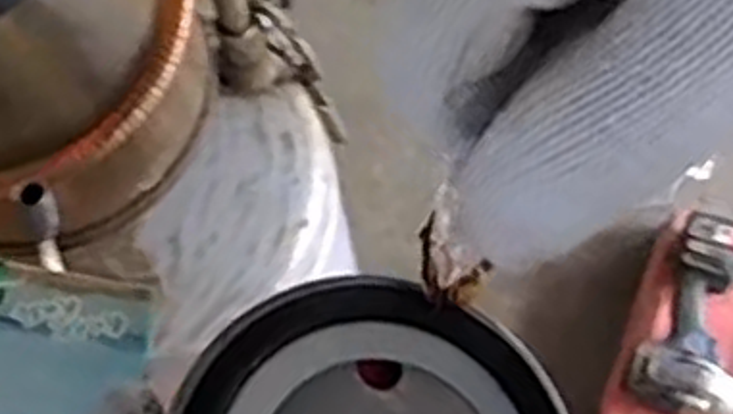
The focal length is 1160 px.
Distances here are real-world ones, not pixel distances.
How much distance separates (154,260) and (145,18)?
0.276 m

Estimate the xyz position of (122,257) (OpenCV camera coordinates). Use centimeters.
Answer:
(-19.5, 4.1, 94.1)

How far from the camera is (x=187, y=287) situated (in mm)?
928

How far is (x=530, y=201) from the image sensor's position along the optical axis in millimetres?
192

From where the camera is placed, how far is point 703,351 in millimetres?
1511

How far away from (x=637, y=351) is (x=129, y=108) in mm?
944

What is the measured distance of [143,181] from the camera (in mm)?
811

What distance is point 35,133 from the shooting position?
0.731m

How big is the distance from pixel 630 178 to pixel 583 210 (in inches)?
0.43

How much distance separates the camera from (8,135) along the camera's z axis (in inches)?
28.53

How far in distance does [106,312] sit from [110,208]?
564 mm

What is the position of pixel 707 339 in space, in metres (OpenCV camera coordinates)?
(0.458, 0.178, 1.531)

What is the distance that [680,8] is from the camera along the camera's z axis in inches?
6.79

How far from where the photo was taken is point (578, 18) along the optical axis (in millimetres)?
197

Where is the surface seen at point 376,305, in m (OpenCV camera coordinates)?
(0.002, 0.018, 0.210)

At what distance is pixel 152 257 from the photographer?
0.938 metres
